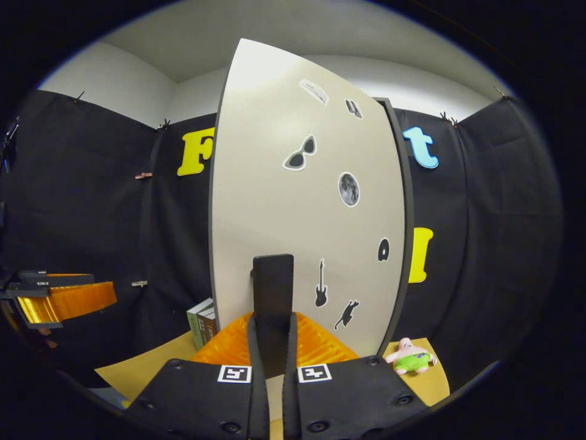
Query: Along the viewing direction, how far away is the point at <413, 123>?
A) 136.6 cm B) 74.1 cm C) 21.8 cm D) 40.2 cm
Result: B
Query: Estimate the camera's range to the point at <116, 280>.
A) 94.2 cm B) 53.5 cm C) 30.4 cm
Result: B
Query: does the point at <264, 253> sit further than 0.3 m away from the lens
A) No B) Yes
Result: A
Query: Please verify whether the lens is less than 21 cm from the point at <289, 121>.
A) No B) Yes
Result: B
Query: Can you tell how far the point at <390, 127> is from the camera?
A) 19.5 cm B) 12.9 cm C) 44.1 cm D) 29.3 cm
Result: D
